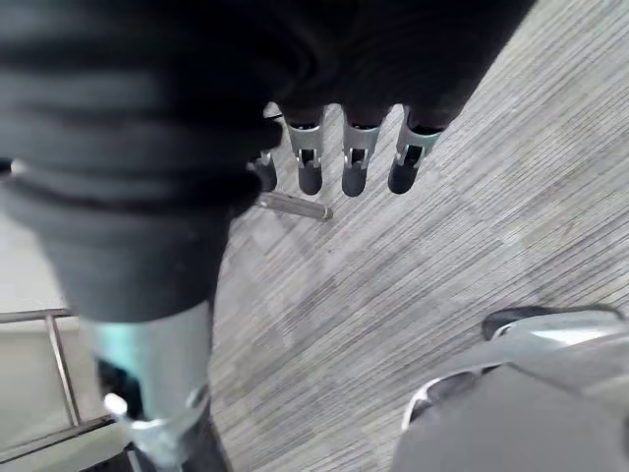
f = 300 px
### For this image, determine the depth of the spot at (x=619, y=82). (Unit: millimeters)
Relative to the camera, the spot at (x=619, y=82) sits at a depth of 458 millimeters.

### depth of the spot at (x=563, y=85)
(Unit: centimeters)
The range from the camera to the spot at (x=563, y=85) is 49.6 centimeters.

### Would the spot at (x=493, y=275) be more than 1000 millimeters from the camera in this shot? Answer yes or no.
no

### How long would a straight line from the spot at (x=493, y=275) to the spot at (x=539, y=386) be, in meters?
Measured point to point, the spot at (x=493, y=275) and the spot at (x=539, y=386) are 0.409 meters apart.

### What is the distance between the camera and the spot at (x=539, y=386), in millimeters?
The estimated depth of the spot at (x=539, y=386) from the camera is 187 millimeters.

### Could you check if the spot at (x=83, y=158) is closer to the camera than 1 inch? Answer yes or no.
no

